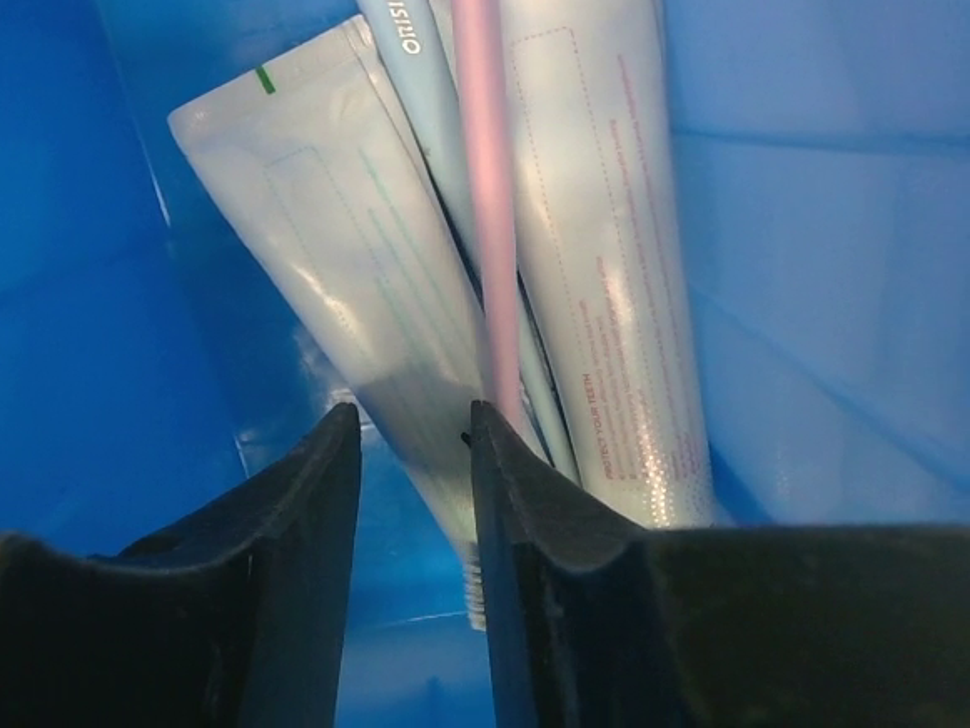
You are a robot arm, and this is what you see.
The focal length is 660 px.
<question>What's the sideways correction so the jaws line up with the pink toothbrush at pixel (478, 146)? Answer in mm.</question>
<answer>13 millimetres right</answer>
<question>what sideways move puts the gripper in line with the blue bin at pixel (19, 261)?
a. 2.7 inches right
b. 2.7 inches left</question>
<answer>b</answer>
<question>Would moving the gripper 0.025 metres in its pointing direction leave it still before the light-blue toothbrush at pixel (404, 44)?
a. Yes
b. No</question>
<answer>a</answer>
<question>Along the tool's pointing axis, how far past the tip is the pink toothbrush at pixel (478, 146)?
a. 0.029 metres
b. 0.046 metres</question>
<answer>a</answer>
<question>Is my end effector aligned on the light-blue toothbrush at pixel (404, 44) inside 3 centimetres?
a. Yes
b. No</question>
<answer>b</answer>
